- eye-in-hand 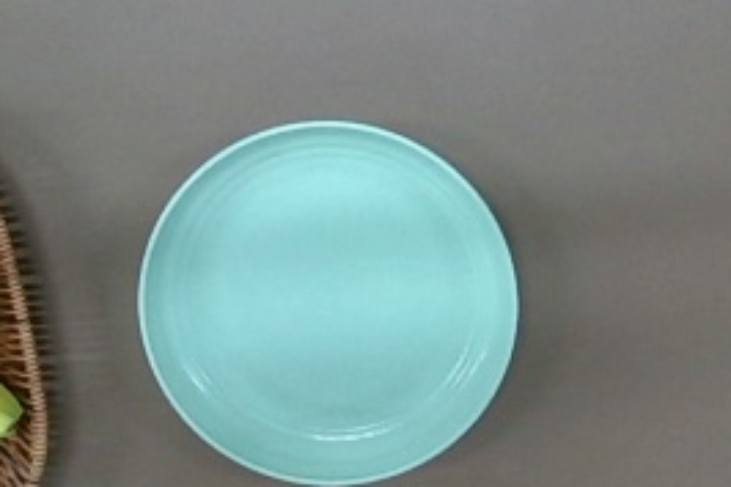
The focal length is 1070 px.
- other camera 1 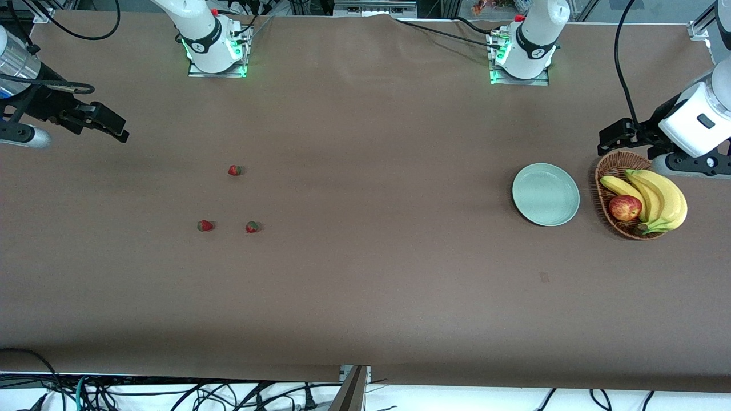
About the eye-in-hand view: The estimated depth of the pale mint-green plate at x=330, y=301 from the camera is 0.578 meters.
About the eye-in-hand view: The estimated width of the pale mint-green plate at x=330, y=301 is 0.197 meters.
